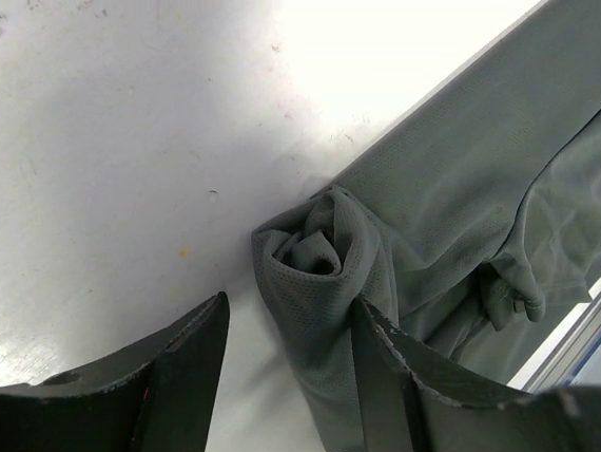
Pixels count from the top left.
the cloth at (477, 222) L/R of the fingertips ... Right
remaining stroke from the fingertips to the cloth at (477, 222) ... 2 inches
